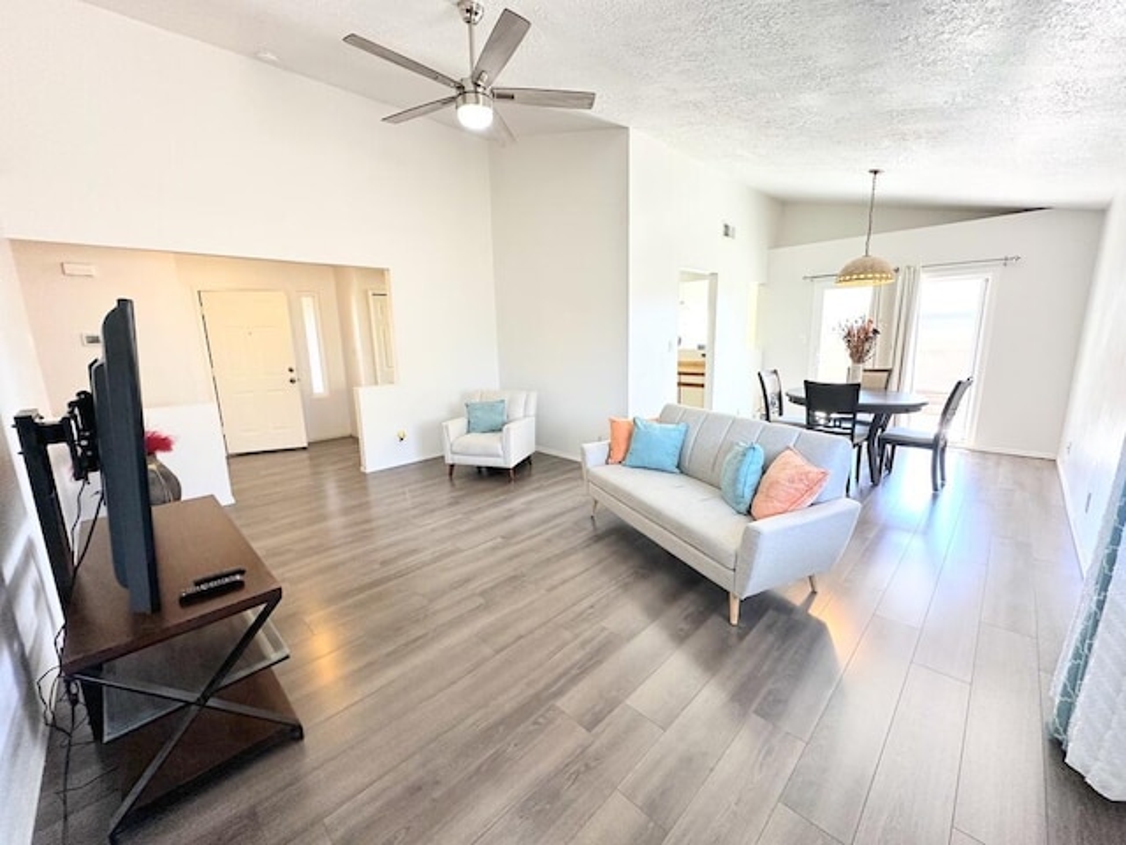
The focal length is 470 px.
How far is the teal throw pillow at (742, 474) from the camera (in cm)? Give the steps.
Edge pixels: (754, 443), (732, 509)
Actual span across the view: about 39.5 cm
Span in the image = sqrt((754 - 732)^2 + (509 - 443)^2) = 70 px
Depth = focal length * actual span / span in the image = 470 * 39.5 / 70 = 265.2 cm
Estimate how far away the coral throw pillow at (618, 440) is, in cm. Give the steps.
Edge pixels: (621, 417), (619, 464)
Actual span across the view: about 35.9 cm
Span in the image = sqrt((621 - 619)^2 + (464 - 417)^2) = 47 px
Depth = focal length * actual span / span in the image = 470 * 35.9 / 47 = 359.0 cm
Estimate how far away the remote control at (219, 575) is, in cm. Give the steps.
Edge pixels: (192, 581), (246, 571)
Actual span across the view: about 18.8 cm
Span in the image = sqrt((246 - 192)^2 + (581 - 571)^2) = 55 px
Depth = focal length * actual span / span in the image = 470 * 18.8 / 55 = 160.7 cm
